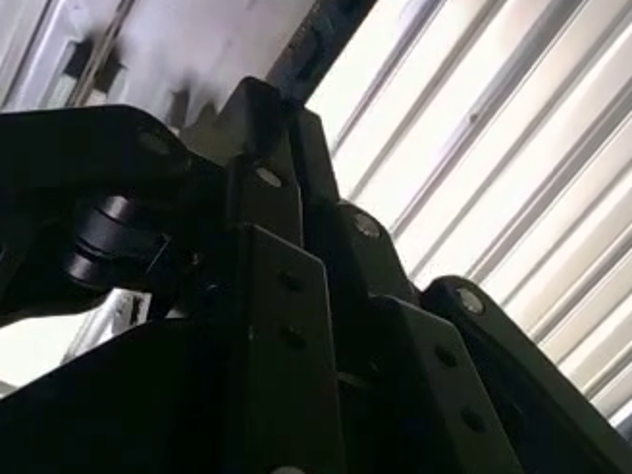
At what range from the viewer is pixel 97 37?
9.03 inches

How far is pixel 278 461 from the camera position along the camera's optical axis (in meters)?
0.07

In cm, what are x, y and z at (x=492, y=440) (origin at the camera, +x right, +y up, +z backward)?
(1.8, -2.1, -8.3)

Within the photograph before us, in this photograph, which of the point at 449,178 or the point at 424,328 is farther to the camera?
the point at 449,178

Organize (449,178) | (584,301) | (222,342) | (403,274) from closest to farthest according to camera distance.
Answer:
(222,342) < (403,274) < (449,178) < (584,301)

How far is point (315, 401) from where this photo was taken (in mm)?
76

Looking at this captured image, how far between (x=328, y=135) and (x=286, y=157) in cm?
13.2

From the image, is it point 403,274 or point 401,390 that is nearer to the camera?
point 401,390

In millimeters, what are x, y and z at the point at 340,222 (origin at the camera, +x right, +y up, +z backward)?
(4, 2, -122)

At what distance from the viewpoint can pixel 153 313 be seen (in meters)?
0.11

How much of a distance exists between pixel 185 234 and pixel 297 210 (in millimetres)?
17

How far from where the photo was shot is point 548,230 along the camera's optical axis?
0.966 ft

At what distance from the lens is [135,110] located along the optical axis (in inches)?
4.56

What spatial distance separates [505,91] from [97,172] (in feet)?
0.63

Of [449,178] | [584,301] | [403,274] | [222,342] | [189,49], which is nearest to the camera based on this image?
[222,342]

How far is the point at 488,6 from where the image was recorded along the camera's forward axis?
0.24m

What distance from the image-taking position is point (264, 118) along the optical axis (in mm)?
146

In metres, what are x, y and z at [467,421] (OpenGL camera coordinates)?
(0.016, -0.019, -0.086)

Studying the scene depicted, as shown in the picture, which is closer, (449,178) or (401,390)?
(401,390)

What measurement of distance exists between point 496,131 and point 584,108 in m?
0.03

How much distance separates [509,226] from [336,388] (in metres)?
0.23

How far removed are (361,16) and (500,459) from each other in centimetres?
8.8

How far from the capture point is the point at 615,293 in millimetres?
314
